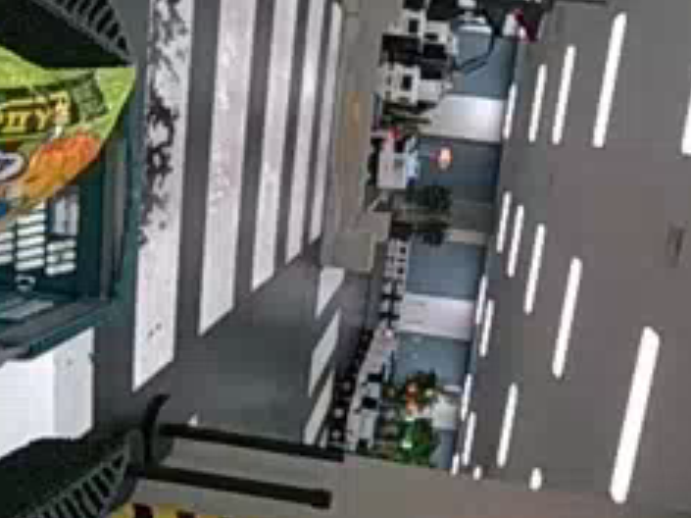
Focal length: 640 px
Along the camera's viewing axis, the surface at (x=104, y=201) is 49cm out.
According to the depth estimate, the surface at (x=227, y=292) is 380cm from the camera.
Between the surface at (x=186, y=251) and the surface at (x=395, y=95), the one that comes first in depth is the surface at (x=186, y=251).
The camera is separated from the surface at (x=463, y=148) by 1406cm.
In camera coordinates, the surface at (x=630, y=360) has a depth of 446cm.
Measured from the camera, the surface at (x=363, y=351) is 1215cm away.
